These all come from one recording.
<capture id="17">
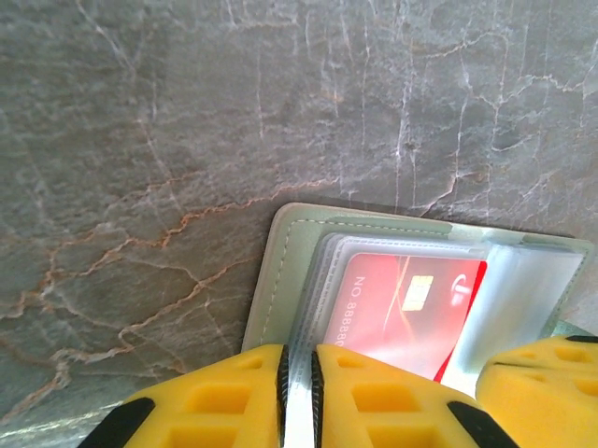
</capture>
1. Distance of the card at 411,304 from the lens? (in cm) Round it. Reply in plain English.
It's roughly 10 centimeters from the lens.
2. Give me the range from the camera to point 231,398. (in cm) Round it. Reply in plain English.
Looks like 7 centimeters.
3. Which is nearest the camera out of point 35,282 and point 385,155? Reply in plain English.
It's point 35,282.
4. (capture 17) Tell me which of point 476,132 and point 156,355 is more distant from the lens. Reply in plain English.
I think point 476,132.
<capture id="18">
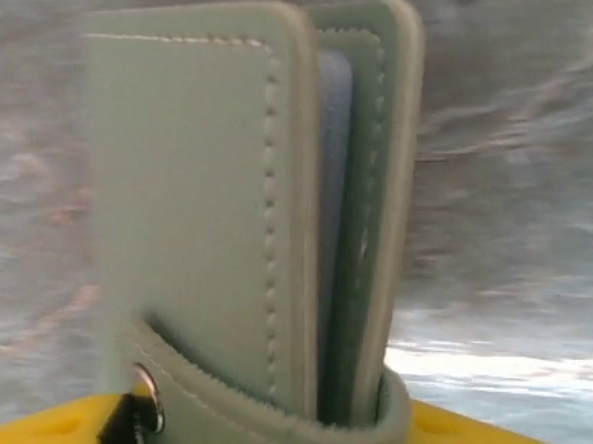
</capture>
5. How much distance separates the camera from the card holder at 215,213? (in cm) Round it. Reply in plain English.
Close to 8 centimeters.
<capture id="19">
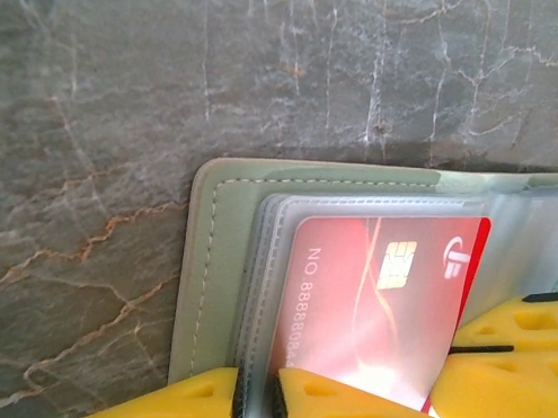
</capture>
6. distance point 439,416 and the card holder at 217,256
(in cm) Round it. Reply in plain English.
approx 8 centimeters
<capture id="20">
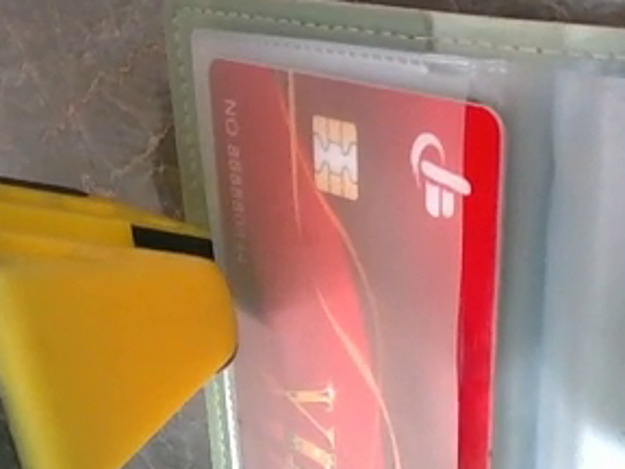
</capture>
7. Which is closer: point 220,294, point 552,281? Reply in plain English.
That would be point 552,281.
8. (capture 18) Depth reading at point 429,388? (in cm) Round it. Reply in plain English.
I'd estimate 13 centimeters.
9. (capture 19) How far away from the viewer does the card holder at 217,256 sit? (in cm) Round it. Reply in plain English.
Roughly 8 centimeters.
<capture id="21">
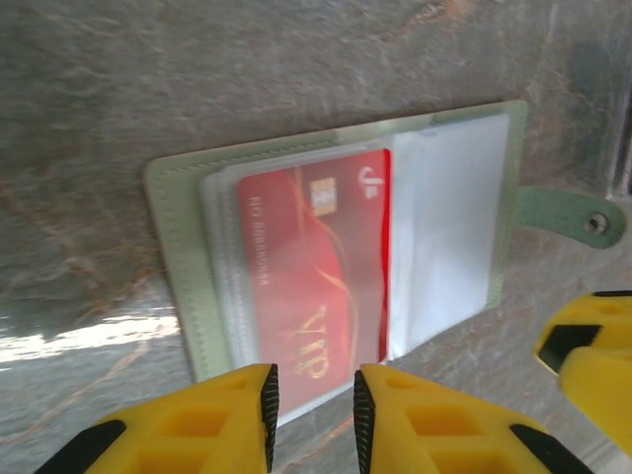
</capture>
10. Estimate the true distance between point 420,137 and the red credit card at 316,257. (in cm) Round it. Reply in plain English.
Straight line: 6 centimeters.
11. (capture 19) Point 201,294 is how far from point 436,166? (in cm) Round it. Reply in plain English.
Close to 7 centimeters.
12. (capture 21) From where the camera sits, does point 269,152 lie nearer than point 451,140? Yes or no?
Yes.
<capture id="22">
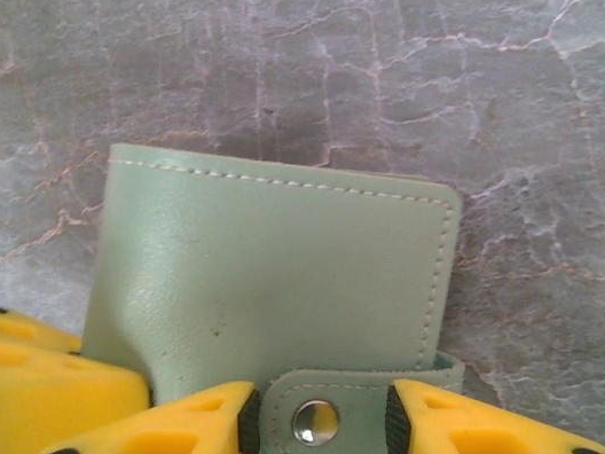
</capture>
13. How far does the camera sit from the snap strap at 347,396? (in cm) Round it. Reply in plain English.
Its depth is about 9 centimeters.
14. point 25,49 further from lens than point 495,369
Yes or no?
Yes.
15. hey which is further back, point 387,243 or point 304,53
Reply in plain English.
The more distant is point 304,53.
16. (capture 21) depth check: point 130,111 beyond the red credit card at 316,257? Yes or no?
No.
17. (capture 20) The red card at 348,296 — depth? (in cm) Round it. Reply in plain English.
Close to 12 centimeters.
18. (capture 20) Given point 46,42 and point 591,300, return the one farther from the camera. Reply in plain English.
It would be point 46,42.
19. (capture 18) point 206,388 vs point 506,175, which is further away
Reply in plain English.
Point 506,175 is farther.
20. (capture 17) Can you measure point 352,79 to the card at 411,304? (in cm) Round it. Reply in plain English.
It comes to 6 centimeters.
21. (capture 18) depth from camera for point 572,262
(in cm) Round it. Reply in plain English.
Maybe 12 centimeters.
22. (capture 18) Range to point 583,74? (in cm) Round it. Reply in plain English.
Maybe 11 centimeters.
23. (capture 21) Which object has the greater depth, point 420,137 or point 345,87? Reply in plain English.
Point 420,137 is farther.
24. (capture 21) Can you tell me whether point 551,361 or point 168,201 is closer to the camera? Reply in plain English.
Point 168,201 is closer.
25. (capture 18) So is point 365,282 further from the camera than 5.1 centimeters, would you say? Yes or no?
Yes.
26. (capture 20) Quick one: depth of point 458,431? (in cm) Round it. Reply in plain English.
11 centimeters, roughly.
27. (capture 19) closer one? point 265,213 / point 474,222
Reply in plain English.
Pretty sure it's point 265,213.
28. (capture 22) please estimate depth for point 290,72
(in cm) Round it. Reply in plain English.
Depth: 13 centimeters.
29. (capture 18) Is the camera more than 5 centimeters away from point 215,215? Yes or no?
Yes.
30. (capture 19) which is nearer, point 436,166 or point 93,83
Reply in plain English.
The closer one is point 93,83.
